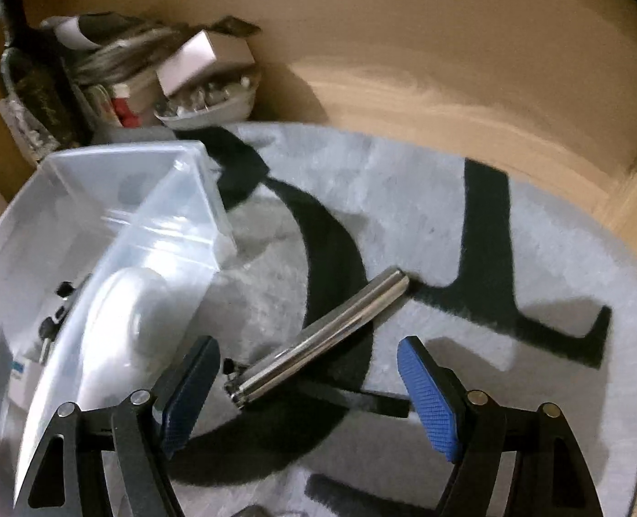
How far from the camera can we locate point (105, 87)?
0.18 meters

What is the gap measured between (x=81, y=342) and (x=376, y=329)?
145 millimetres

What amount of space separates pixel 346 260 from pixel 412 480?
0.12 metres

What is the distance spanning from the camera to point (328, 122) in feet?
0.94

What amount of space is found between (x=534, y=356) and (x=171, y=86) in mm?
360

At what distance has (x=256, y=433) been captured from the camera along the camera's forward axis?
0.358 ft

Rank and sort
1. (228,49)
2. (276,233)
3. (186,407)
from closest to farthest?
(186,407) → (276,233) → (228,49)

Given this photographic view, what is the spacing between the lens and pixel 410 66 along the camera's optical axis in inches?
8.21

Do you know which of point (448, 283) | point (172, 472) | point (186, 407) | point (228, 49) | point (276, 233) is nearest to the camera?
point (186, 407)

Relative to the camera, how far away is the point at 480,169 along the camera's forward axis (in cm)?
20.2

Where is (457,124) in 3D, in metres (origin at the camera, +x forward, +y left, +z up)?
(0.236, -0.140, 0.135)

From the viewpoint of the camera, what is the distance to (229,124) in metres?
0.23

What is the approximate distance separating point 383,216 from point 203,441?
16.7cm

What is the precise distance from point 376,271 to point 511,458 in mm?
134

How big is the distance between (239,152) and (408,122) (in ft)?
0.56

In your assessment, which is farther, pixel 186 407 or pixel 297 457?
pixel 297 457

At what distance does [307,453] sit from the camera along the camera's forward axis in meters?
0.10

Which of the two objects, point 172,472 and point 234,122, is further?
point 234,122

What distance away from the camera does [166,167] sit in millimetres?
117

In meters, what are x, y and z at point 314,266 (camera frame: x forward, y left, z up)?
(0.160, 0.002, -0.004)

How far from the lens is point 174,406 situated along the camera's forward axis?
6.5 cm

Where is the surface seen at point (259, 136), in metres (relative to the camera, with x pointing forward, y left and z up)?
(0.229, 0.051, 0.108)

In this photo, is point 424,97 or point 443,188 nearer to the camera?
point 443,188
